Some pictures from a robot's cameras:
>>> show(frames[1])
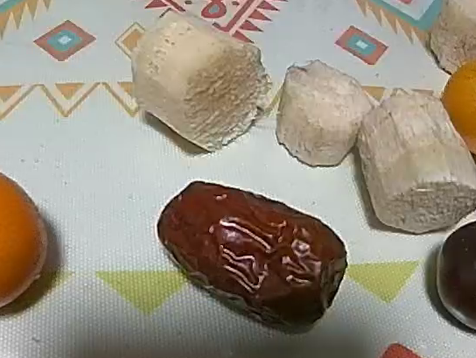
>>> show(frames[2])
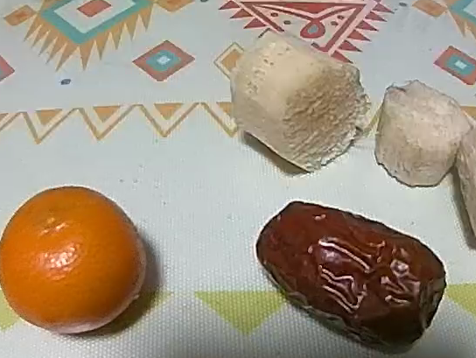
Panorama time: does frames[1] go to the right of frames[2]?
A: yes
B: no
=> A: yes
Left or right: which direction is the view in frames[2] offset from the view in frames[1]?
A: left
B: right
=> A: left
